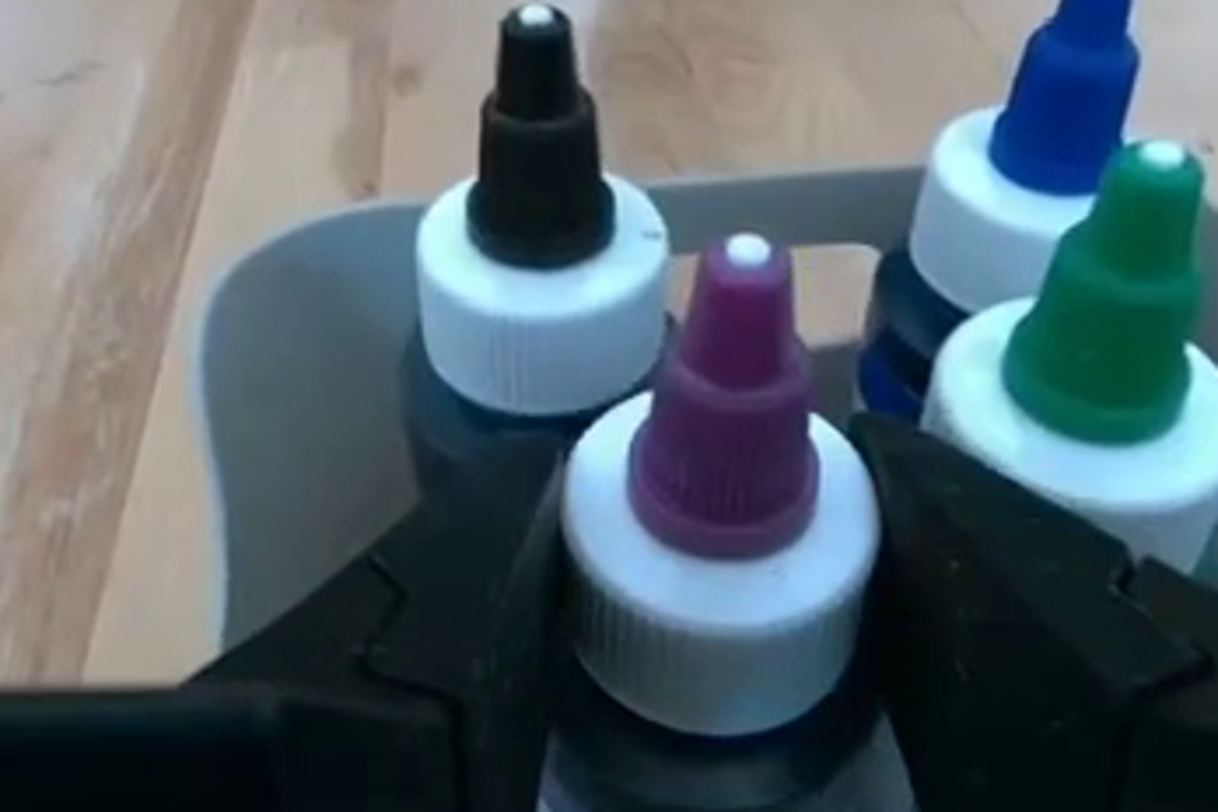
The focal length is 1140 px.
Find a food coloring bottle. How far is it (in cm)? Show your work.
Pixel: (719, 509)
Endpoints: (572, 553), (869, 576)
Apparent span = √((869 − 572)² + (576 − 553)²) = 298 px
True span ≈ 2.2 cm
Distance = focal length × true span ÷ apparent span = 1140 × 2.2 ÷ 298 = 8.4 cm
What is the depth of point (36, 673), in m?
0.172
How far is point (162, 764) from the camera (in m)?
0.036
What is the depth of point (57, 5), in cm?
33.5
